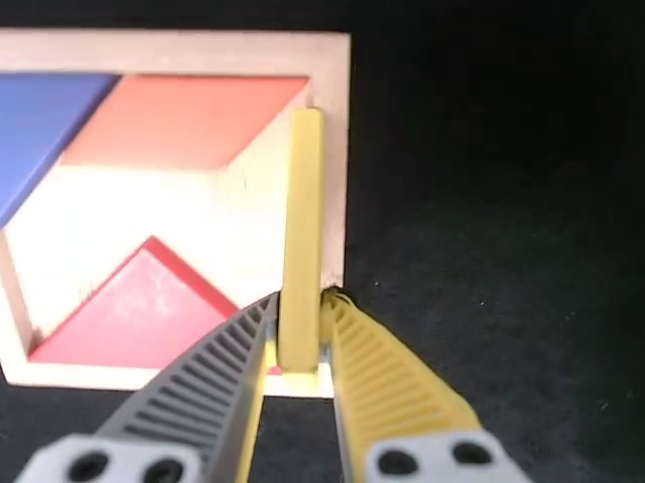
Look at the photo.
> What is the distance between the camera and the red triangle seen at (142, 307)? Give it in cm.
~16.6 cm
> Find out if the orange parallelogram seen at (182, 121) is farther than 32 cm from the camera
no
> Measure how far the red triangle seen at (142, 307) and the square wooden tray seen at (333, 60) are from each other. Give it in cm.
~10.8 cm
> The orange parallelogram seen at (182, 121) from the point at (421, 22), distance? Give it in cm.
~7.5 cm
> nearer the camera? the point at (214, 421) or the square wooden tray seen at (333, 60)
the point at (214, 421)
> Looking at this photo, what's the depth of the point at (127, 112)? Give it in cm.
~14.0 cm
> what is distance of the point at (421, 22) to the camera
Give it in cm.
~12.4 cm
